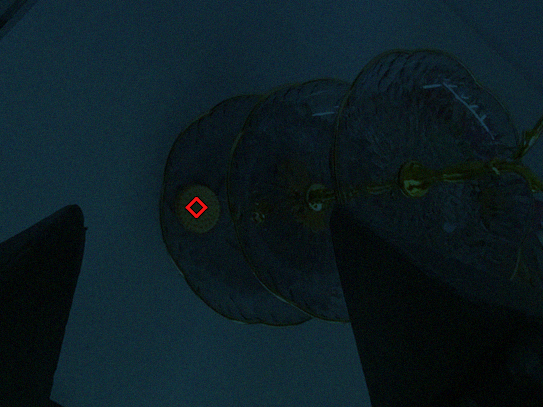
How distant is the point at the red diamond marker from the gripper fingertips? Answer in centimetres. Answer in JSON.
{"estimate_cm": 29.8}
